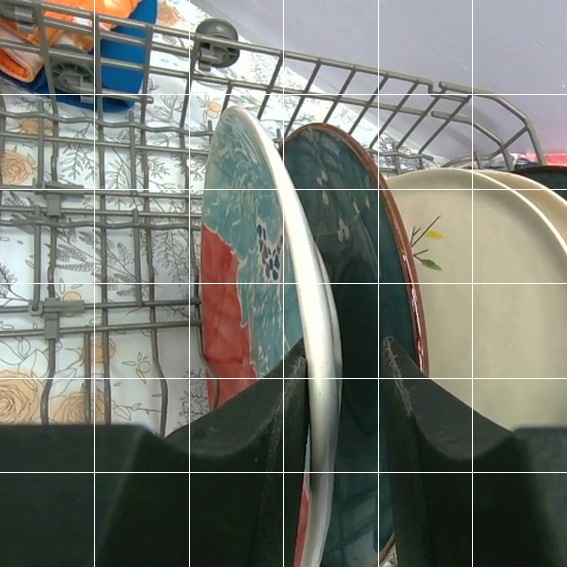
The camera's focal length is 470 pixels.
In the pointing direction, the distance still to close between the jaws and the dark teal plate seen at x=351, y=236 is 2.0 in.
